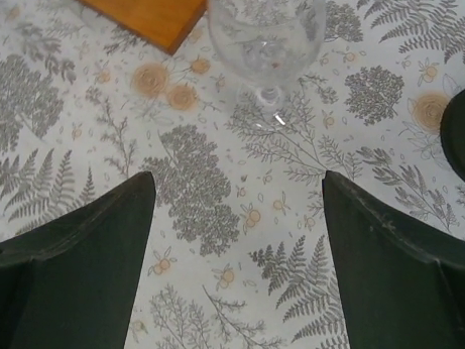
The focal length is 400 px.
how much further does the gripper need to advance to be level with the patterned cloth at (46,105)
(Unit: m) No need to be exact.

0.21 meters

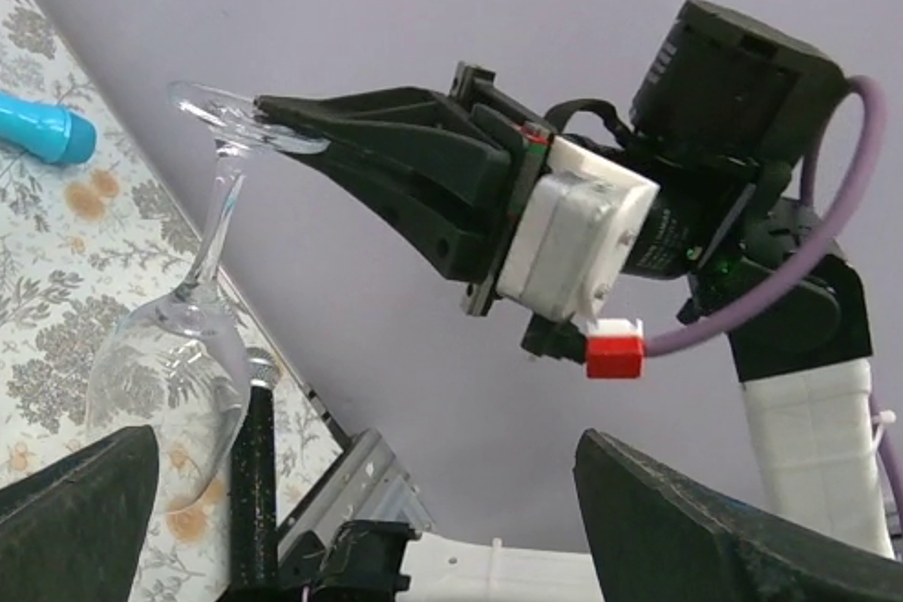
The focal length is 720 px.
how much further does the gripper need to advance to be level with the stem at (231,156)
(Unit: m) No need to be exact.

0.18 meters

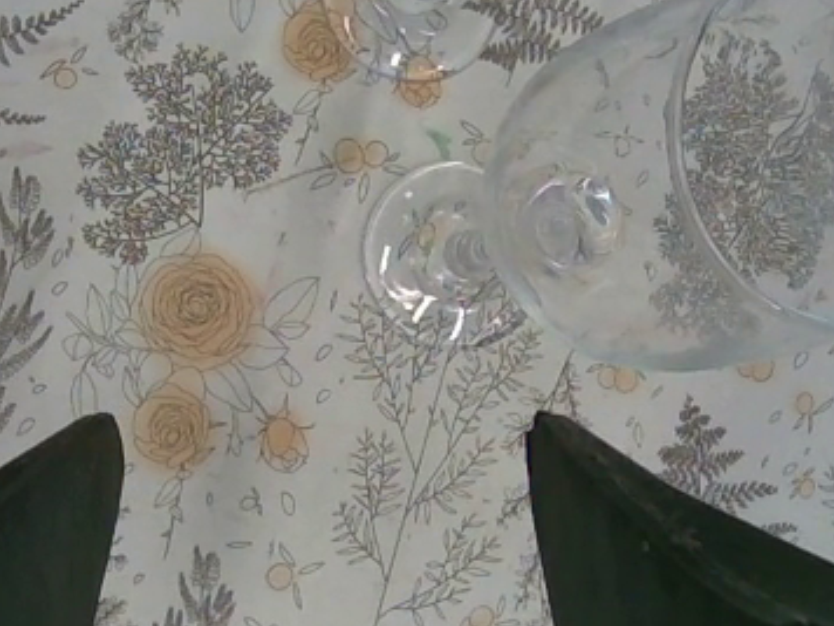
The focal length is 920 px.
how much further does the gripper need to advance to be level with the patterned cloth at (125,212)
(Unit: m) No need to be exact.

0.15 meters

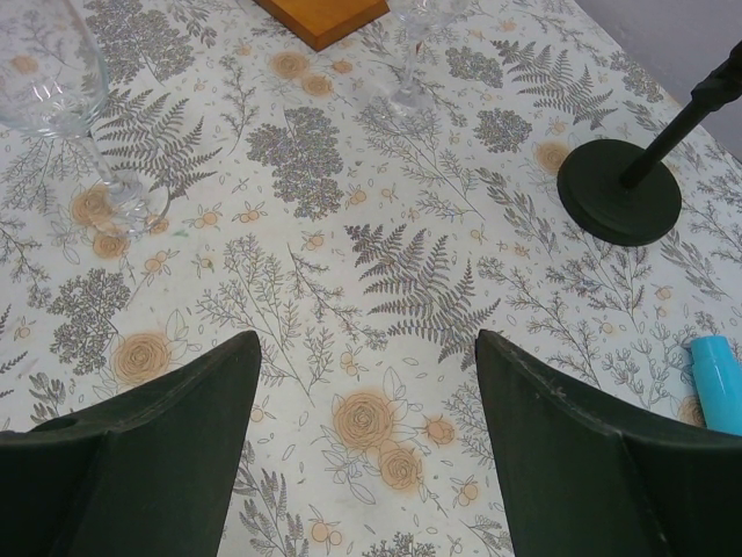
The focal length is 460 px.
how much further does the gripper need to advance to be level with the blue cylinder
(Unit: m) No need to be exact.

0.09 meters

